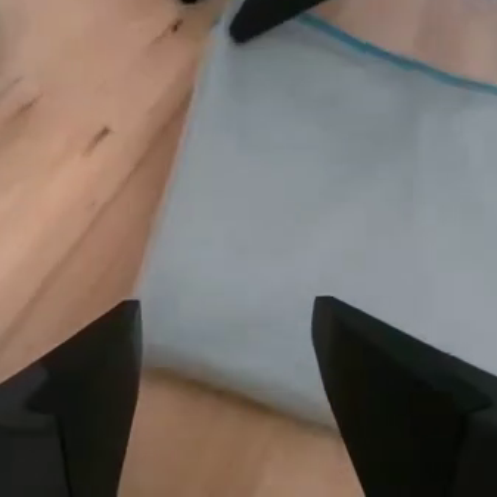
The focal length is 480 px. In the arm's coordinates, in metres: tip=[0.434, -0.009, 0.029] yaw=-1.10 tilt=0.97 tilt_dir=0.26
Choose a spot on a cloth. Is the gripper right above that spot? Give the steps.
Cloth: pixel (391, 188)
Going straight down, the gripper lands at: (187, 360)
Gap right in the picture ~ 0.085 m
Gap up in the picture ~ 0.077 m
Picture right, in the arm's axes = (cos(yaw), sin(yaw)) = (cos(-1.10), sin(-1.10)) = (0.454, -0.891)
Picture up, in the arm's axes = (-sin(yaw), cos(yaw)) = (0.891, 0.454)
Move = gap right * picture right + gap up * picture up = 0.085 * (0.454, -0.891) + 0.077 * (0.891, 0.454) = (0.107, -0.041) m
New position = tip + move = (0.434, -0.009) + (0.107, -0.041) = (0.541, -0.050) m
Distance to move = sqrt(0.107**2 + (-0.041)**2) = 0.115 m
Lined up (within 0.02 m)? 0.115 >= 0.02, so no
